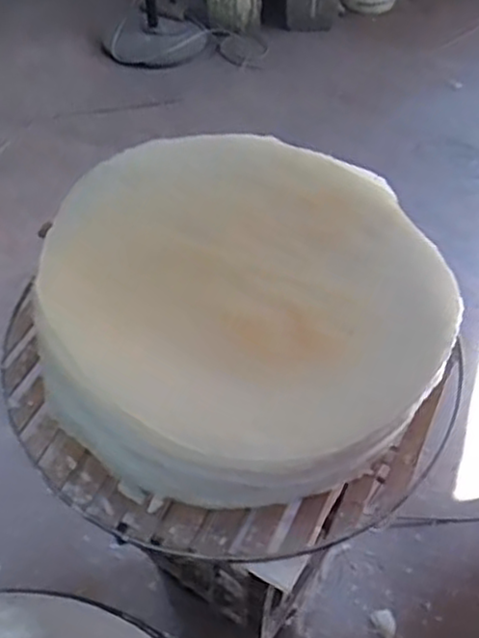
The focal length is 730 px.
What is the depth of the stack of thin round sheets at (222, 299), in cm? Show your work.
Edges: (34, 320), (462, 320)
True size: about 41.7 cm
Apparent size = 462 - 34 = 428 px
Distance = focal length * true size / apparent size = 730 * 41.7 / 428 = 71.1 cm
